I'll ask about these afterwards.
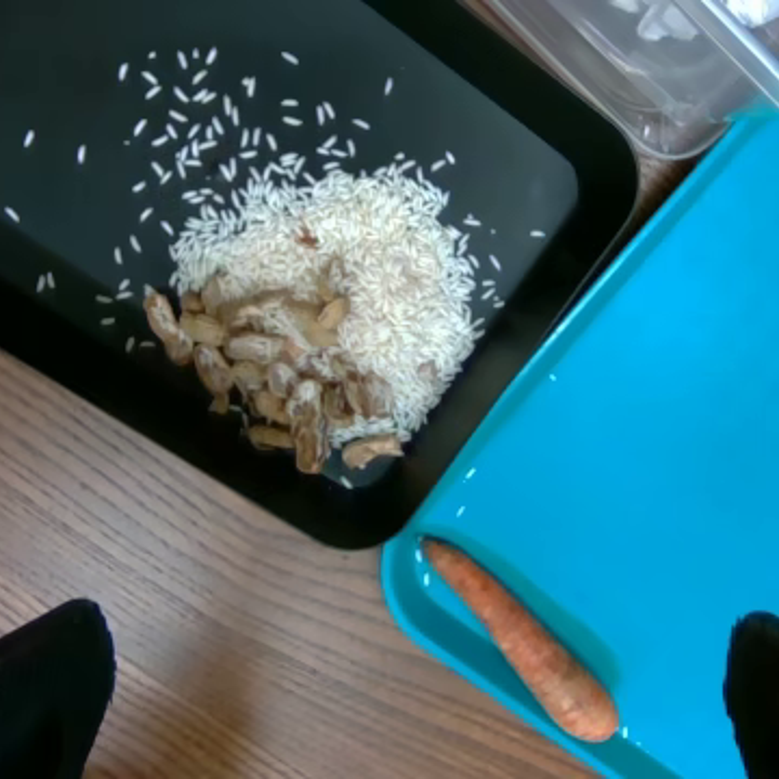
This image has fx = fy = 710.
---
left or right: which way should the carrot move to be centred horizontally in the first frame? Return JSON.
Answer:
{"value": "left"}
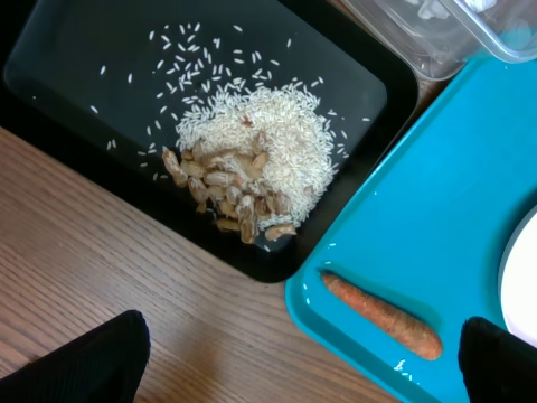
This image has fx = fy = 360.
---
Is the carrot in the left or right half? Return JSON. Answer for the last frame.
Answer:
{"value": "right"}
